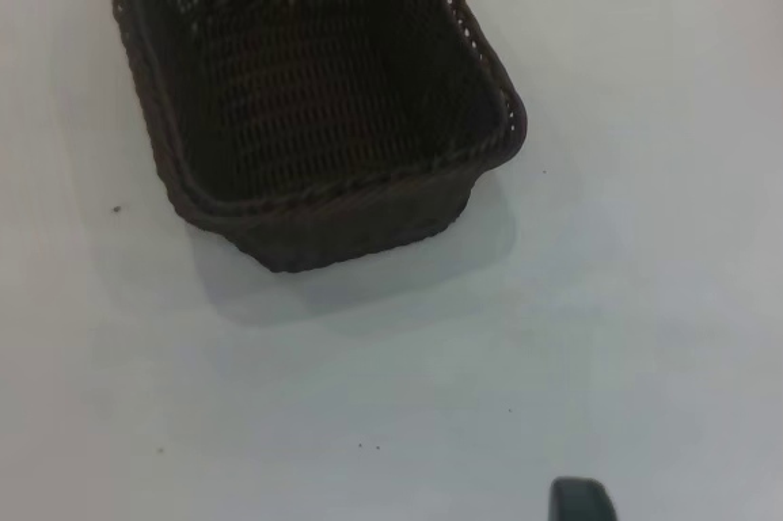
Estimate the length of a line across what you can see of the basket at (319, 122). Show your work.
Actual size ≈ 19.8 cm
Edge pixels: (149, 136), (525, 136)
Size in the image = 525 - 149 = 376 px
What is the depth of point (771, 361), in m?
0.500
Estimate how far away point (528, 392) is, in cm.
47.9
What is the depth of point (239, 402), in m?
0.466
